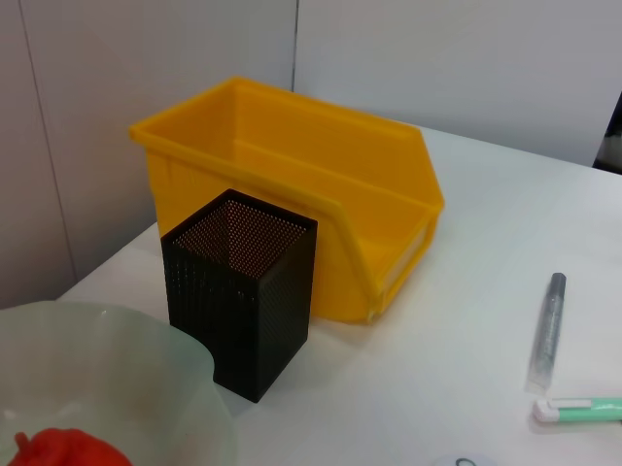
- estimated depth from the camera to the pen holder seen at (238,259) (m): 0.43
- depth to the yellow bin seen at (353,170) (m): 0.52
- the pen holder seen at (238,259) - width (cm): 10
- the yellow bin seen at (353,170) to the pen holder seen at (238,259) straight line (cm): 15
